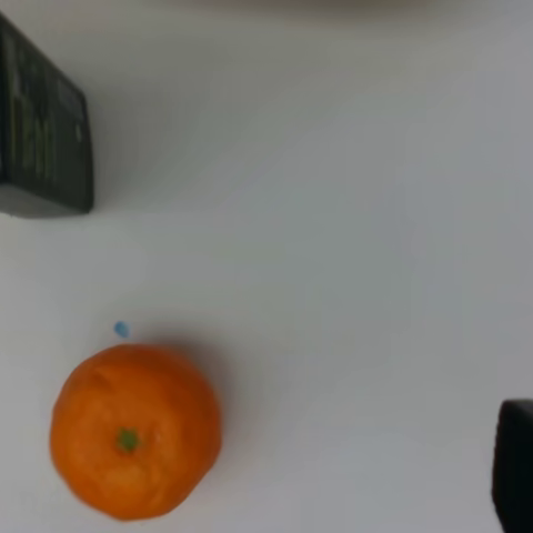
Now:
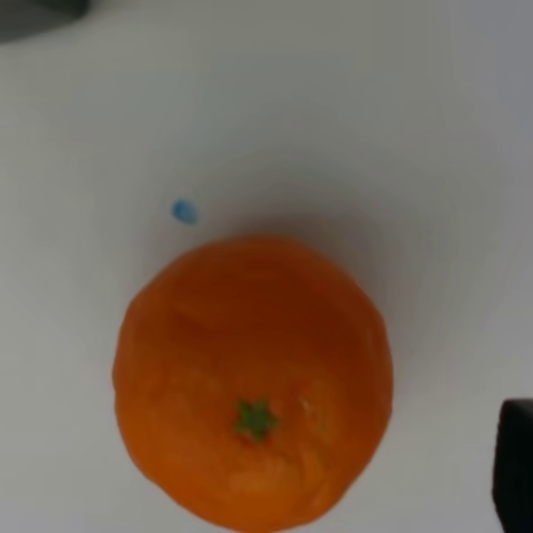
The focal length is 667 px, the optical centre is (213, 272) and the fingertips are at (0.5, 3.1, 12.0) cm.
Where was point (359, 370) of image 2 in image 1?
[193, 422]
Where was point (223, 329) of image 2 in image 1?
[119, 386]
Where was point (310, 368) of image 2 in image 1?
[162, 413]
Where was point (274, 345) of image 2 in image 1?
[145, 398]
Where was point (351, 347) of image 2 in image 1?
[191, 408]
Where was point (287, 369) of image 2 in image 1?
[148, 411]
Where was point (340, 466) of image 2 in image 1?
[173, 477]
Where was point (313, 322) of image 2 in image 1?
[172, 391]
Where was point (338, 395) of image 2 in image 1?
[175, 431]
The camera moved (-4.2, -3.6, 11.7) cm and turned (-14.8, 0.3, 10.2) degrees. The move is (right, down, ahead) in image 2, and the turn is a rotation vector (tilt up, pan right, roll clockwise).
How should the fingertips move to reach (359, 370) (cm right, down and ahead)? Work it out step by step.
In image 1: (193, 422)
Lens distortion: small
Without the rotation = (193, 422) rotated by (14.8, -0.3, -10.2) degrees = (201, 250)
Shift in x = 201 - 359 = -158 px
Pixels from centre = 201 - 213 = -12 px
Depth = (focal length · move right - pixels from centre · move ahead) / shift = (667 · (-4.2) - (-12) · 11.7) / (-158) = (-2801.4 - (-140.4)) / (-158) = -2661 / (-158) = 16.8 cm
Right of the camera = (x - centre x) · depth / focal length = (359 - 213) · 16.8 / 667 = 3.7 cm
Down from the camera = (y - centre y) · depth / focal length = (370 - 272) · 16.8 / 667 = 2.5 cm
From the fingertips = (right, down, depth) - fingertips = (3.7, 2.5, 16.8) - (0.5, 3.1, 12.0) = (3.2, -0.6, 4.8) cm
Would closing now pinch that exact spot? no
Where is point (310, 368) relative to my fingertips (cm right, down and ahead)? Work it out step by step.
In image 1: (162, 413)
Lens distortion: small
Without the rotation = (162, 413) rotated by (14.8, -0.3, -10.2) degrees = (170, 246)
Shift in x = 170 - 310 = -140 px
Pixels from centre = 170 - 213 = -43 px
Depth = (focal length · move right - pixels from centre · move ahead) / shift = (667 · (-4.2) - (-43) · 11.7) / (-140) = (-2801.4 - (-503.1)) / (-140) = -2298.3 / (-140) = 16.4 cm
Right of the camera = (x - centre x) · depth / focal length = (310 - 213) · 16.4 / 667 = 2.4 cm
Down from the camera = (y - centre y) · depth / focal length = (368 - 272) · 16.4 / 667 = 2.4 cm
From the fingertips = (right, down, depth) - fingertips = (2.4, 2.4, 16.4) - (0.5, 3.1, 12.0) = (1.9, -0.7, 4.4) cm
Would closing now pinch that exact spot? no
